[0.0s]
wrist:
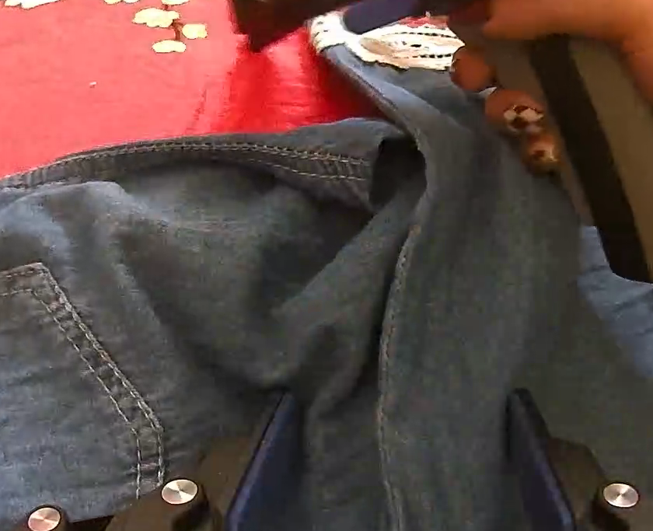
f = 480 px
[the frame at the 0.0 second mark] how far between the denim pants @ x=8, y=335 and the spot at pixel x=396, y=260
4.1 inches

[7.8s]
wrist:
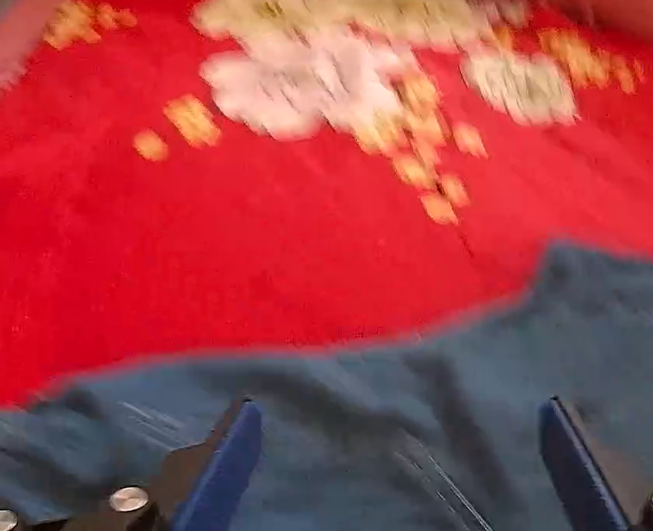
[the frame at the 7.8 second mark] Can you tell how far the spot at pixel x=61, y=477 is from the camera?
4.4 inches

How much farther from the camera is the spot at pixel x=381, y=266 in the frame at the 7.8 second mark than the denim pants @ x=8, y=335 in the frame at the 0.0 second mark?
4.9 inches

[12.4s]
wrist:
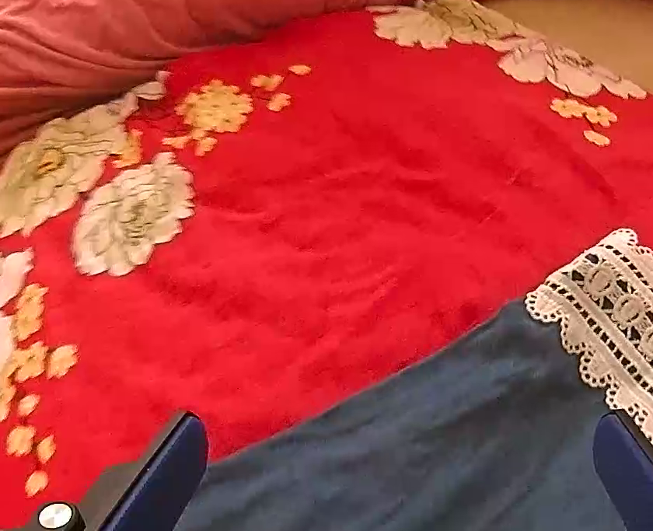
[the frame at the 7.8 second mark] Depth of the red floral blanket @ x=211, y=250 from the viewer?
9.2 inches

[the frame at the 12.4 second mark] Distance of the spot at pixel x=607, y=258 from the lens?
7.4 inches

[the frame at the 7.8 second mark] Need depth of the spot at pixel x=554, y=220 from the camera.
10.1 inches

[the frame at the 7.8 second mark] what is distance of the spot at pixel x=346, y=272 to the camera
8.8 inches

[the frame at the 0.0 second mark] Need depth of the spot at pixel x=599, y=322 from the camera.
5.8 inches

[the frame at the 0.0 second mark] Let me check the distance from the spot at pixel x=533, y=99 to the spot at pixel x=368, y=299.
3.2 inches

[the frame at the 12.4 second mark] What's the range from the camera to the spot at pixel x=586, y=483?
6.1 inches

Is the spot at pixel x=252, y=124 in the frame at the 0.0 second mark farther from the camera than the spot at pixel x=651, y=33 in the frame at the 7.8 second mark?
No

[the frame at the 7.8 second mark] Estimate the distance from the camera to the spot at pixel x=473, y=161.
11.3 inches

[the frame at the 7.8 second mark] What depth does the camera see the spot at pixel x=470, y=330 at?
7.4 inches

